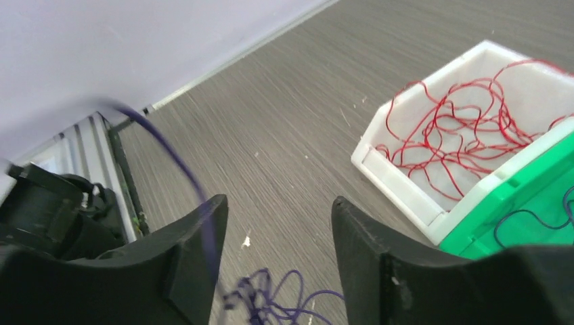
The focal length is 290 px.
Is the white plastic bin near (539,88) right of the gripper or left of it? right
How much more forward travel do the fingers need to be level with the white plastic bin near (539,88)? 144 millimetres
